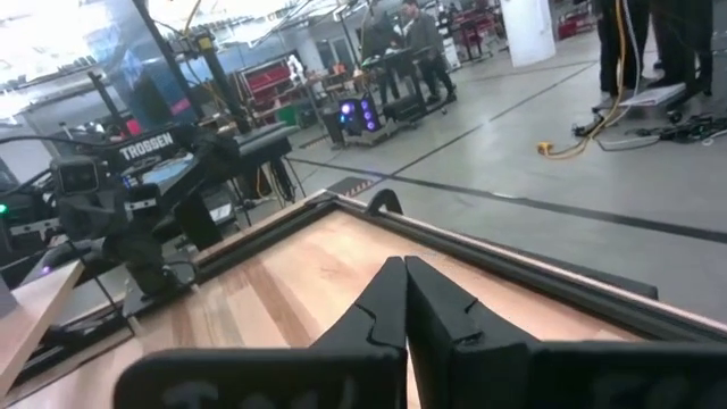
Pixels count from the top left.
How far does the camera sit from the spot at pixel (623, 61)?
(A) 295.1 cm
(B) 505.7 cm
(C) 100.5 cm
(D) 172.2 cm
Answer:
A
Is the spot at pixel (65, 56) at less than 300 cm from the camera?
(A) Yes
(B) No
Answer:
B
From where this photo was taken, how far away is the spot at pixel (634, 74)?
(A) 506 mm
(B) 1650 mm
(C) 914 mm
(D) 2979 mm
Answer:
D
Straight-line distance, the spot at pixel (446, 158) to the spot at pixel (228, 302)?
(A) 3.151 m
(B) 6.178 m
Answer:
A
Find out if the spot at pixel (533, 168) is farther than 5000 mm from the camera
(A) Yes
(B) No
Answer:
B
